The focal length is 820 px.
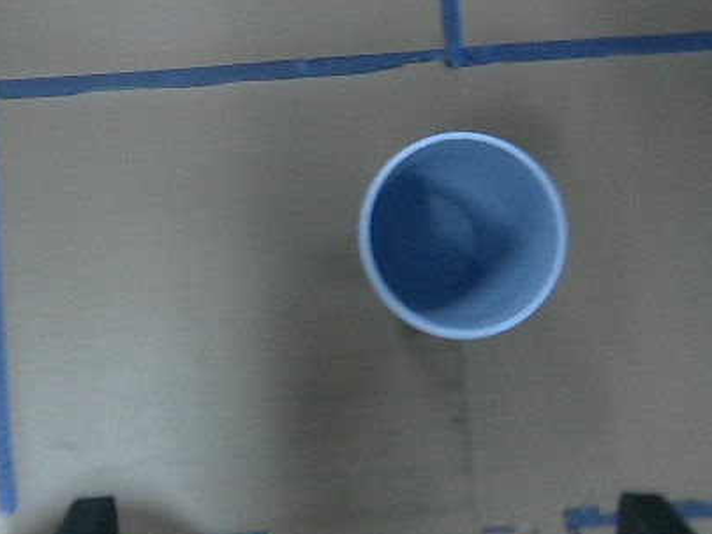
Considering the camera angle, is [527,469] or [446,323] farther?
[527,469]

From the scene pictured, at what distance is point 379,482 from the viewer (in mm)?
420

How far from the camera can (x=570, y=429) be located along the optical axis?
0.42 m

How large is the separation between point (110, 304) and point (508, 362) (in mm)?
204

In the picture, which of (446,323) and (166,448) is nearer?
(446,323)

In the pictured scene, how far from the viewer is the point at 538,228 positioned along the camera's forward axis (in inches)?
13.14

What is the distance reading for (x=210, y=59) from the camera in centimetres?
41.1

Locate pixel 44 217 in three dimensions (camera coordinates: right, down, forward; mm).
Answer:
(-159, -25, 409)

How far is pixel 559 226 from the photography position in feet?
1.02

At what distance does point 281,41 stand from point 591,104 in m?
0.16

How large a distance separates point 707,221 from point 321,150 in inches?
7.91

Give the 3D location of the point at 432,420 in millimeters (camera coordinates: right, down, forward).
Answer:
(38, 77, 421)

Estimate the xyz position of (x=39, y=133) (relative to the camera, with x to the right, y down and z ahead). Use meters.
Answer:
(-0.163, -0.069, 0.407)

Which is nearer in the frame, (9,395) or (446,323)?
(446,323)

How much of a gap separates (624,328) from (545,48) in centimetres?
14.9

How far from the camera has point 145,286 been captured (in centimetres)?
41.2

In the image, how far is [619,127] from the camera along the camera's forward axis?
1.390 feet

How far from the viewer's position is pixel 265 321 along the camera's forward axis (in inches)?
16.37

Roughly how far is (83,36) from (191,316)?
0.15 meters

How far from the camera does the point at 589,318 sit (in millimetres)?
425

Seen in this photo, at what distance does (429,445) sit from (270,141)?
174 millimetres
